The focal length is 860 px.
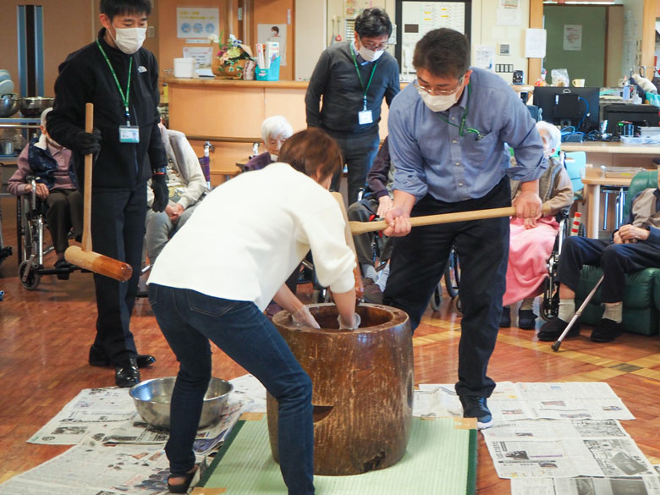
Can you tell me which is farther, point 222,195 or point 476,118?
point 476,118

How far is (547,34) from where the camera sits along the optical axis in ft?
34.7

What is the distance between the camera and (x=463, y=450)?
2463mm

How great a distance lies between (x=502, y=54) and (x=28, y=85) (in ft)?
17.8

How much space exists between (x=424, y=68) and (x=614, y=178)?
9.05 feet

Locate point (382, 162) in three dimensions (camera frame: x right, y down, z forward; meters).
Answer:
(0.27, -0.43, 4.32)

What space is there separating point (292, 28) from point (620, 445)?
7233 mm

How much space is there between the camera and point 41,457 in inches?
101

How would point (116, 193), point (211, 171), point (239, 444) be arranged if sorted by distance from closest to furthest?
point (239, 444)
point (116, 193)
point (211, 171)

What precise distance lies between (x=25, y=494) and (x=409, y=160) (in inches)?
56.8

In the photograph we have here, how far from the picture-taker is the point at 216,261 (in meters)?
1.92

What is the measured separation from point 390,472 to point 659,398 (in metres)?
1.30

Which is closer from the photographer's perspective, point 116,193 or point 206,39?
point 116,193

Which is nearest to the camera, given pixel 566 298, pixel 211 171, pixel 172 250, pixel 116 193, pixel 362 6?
pixel 172 250

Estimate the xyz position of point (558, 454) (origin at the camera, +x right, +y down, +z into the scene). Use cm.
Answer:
(67, 61, 254)

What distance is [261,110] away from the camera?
265 inches

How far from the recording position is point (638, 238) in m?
4.03

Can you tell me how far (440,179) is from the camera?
8.67 ft

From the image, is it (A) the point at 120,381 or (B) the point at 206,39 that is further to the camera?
(B) the point at 206,39

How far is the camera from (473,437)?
2.54 metres

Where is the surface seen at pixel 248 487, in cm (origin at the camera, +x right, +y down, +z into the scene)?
(-21, 62, 224)

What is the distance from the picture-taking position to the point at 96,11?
10062 mm

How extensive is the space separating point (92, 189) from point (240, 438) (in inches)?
46.4
